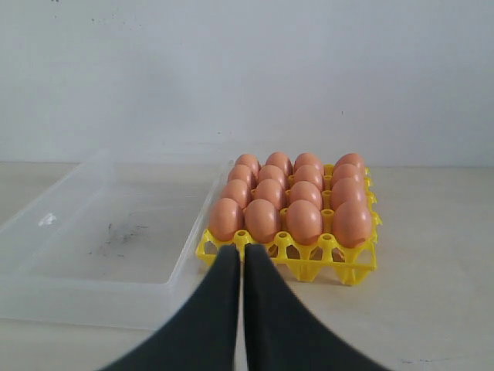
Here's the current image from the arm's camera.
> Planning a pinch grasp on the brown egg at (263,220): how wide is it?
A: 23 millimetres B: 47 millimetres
B
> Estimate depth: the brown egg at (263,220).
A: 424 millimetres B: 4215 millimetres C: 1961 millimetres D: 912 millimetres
A
